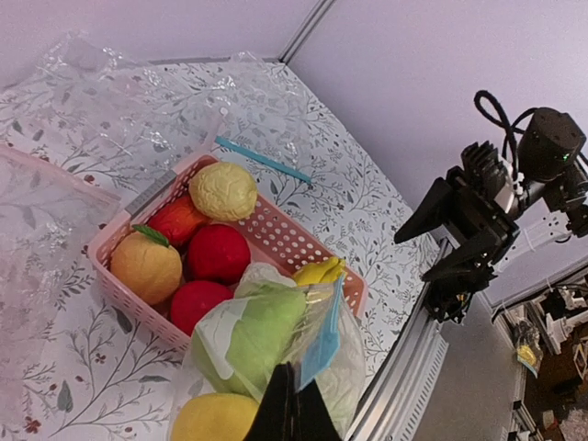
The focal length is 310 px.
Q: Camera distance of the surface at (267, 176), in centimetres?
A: ~55.3 centimetres.
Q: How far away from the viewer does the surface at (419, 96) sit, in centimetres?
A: ~73.7 centimetres.
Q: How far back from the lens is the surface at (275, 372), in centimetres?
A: ~8.4 centimetres.
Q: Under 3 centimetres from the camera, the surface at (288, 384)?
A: No.
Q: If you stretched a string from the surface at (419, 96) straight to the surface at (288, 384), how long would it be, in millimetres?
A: ~825 millimetres.
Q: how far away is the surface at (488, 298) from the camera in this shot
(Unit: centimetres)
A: ~81.2 centimetres.
